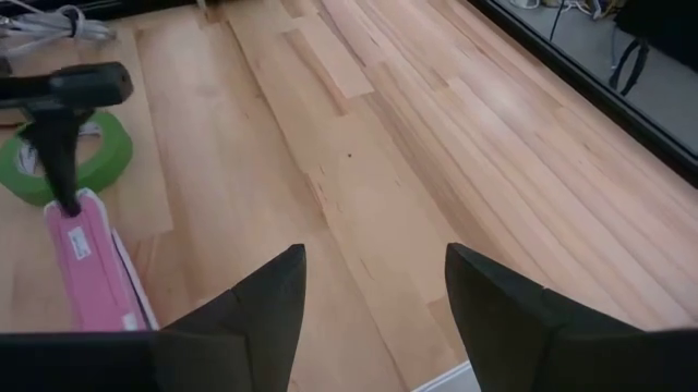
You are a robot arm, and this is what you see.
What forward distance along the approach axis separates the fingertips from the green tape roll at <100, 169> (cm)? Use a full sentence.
Projected onto the approach axis, the distance from the fingertips to the green tape roll at <100, 169> comes to 24.9 centimeters.
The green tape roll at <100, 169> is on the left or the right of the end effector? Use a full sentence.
From the hand's current position, the green tape roll at <100, 169> is to the left.
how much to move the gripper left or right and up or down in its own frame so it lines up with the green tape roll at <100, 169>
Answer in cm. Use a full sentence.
The sideways and vertical offset from the gripper's axis to the green tape roll at <100, 169> is 26.1 centimeters left and 4.2 centimeters down.
